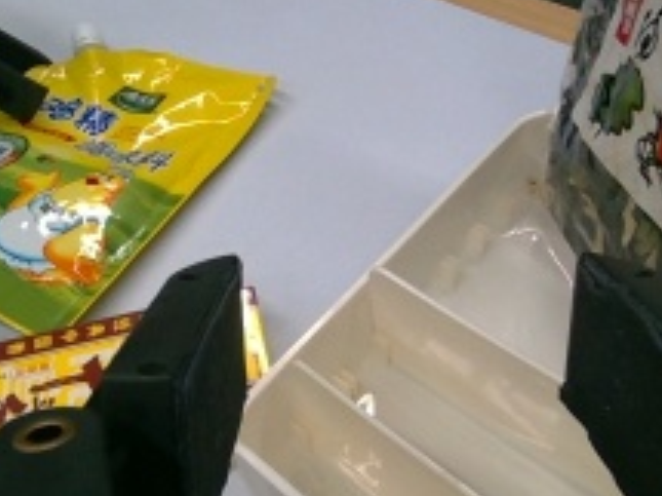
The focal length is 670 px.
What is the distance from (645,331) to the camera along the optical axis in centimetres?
7.8

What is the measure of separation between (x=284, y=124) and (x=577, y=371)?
0.320m

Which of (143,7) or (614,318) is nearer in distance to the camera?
(614,318)

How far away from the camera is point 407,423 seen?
0.266 meters

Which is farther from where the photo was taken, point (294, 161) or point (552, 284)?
point (294, 161)

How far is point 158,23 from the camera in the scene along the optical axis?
1.557 ft

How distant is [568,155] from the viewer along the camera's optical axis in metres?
0.264

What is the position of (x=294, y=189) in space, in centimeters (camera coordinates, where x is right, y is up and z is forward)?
(-1.9, 3.1, 36.2)

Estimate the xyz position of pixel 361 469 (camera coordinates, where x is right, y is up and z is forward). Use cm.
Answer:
(1.1, -7.9, 23.7)

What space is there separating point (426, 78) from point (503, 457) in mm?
247

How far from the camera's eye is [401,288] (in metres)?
0.241

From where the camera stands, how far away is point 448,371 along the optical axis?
258 mm

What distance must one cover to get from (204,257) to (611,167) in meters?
0.193

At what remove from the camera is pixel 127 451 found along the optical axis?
7.2 centimetres

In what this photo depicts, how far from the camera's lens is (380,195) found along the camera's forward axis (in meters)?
0.355

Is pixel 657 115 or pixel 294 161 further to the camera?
pixel 294 161

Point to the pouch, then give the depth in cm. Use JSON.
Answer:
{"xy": [50, 177], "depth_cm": 34.8}

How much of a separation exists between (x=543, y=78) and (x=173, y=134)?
0.746ft
